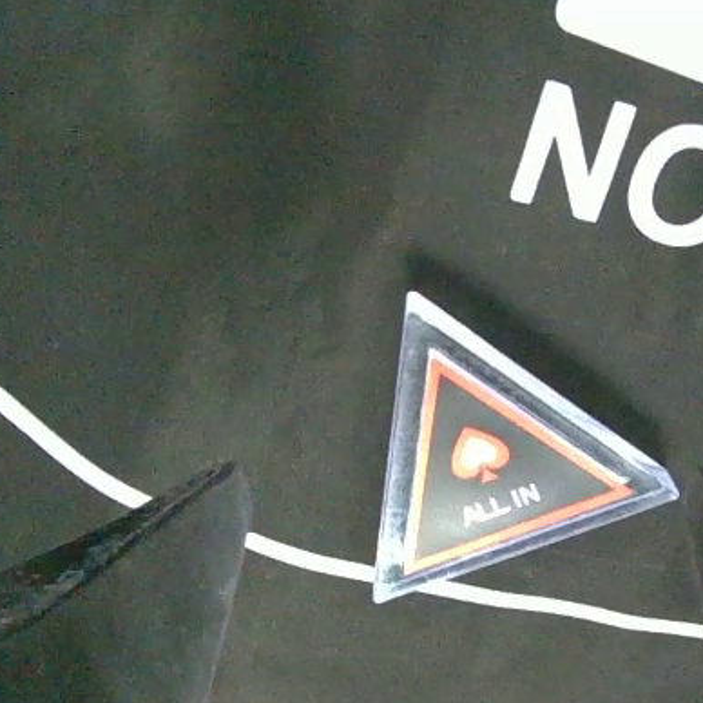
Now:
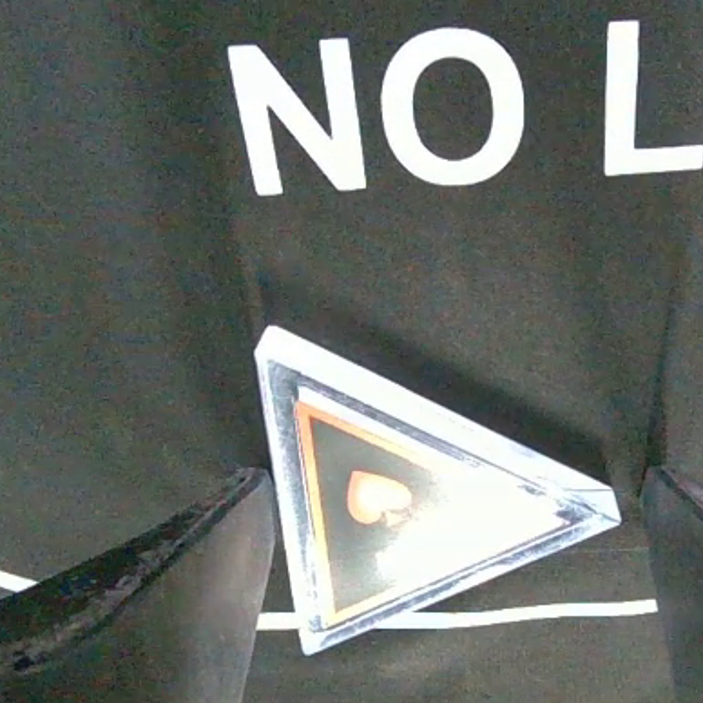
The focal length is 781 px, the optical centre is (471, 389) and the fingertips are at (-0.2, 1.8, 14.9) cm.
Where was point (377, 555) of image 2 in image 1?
[465, 509]
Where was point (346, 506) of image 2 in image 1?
[450, 459]
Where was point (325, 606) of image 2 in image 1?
[407, 553]
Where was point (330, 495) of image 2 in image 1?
[438, 446]
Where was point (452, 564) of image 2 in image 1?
[527, 525]
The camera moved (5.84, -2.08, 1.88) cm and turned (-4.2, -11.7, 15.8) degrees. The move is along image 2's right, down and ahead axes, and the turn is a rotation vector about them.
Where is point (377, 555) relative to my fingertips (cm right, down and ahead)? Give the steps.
In image 1: (465, 509)
Lens distortion: small
With the camera's turn undone = (465, 509) rotated by (4.2, 11.7, -15.8) degrees = (650, 428)
Shift in x = 650 - 377 = 273 px
Pixels from centre = 650 - 471 = 179 px
Depth = (focal length × move right - pixels from centre × move ahead) / shift = (781 × 5.84 - 179 × 1.88) / 273 = (4561.04 - 336.52) / 273 = 4224.52 / 273 = 15.5 cm
Right of the camera = (x - centre x) × depth / focal length = (377 - 471) × 15.5 / 781 = -1.9 cm
Down from the camera = (y - centre y) × depth / focal length = (555 - 389) × 15.5 / 781 = 3.3 cm
From the fingertips = (right, down, depth) - fingertips = (-1.9, 3.3, 15.5) - (-0.2, 1.8, 14.9) = (-1.7, 1.5, 0.6) cm
Would the fingertips close on that exact spot? maybe
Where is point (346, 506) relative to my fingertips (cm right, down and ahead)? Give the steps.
In image 1: (450, 459)
Lens distortion: small
With the camera's turn undone = (450, 459) rotated by (4.2, 11.7, -15.8) degrees = (621, 384)
Shift in x = 621 - 346 = 275 px
Pixels from centre = 621 - 471 = 150 px
Depth = (focal length × move right - pixels from centre × move ahead) / shift = (781 × 5.84 - 150 × 1.88) / 275 = (4561.04 - 282) / 275 = 4279.04 / 275 = 15.6 cm
Right of the camera = (x - centre x) × depth / focal length = (346 - 471) × 15.6 / 781 = -2.5 cm
Down from the camera = (y - centre y) × depth / focal length = (506 - 389) × 15.6 / 781 = 2.3 cm
From the fingertips = (right, down, depth) - fingertips = (-2.5, 2.3, 15.6) - (-0.2, 1.8, 14.9) = (-2.3, 0.5, 0.7) cm
Would the fingertips close on that exact spot? maybe
